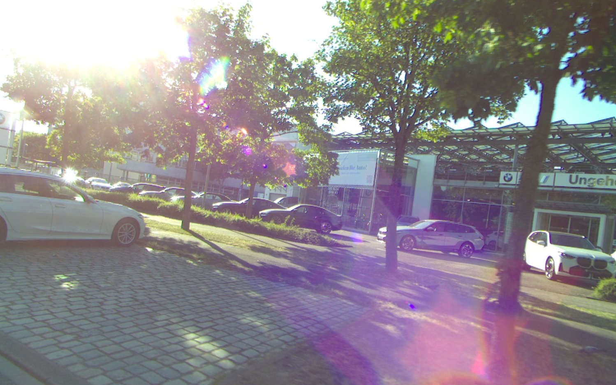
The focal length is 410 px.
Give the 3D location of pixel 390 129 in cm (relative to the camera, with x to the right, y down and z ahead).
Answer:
(215, -156, 1064)

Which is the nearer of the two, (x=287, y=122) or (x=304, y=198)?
(x=287, y=122)

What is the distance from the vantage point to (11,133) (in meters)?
34.8

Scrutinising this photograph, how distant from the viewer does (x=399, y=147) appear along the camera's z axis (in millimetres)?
10360

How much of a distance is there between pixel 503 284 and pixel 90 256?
729 centimetres

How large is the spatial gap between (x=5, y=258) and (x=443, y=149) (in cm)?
3483

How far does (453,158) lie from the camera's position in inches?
1689

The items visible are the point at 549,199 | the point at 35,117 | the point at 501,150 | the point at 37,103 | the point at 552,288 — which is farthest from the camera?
the point at 501,150

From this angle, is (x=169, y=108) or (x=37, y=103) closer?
(x=169, y=108)

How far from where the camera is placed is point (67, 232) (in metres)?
8.23

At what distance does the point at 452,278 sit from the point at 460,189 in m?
20.9

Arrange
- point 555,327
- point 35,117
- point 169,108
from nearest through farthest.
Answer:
point 555,327 → point 169,108 → point 35,117

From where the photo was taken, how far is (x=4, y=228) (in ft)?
24.1

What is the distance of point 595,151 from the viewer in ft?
94.4

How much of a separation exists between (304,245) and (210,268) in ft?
21.4

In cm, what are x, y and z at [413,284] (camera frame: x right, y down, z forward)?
(243, 202, 926)

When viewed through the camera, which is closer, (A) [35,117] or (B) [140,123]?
(B) [140,123]

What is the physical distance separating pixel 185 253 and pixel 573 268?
40.2 feet

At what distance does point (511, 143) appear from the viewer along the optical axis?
2843cm

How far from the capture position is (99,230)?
8855 millimetres

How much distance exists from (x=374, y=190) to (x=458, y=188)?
6884mm

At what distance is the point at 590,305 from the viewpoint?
9728 millimetres

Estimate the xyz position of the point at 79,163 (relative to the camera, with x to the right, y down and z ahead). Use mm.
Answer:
(-14419, -1730, 25535)
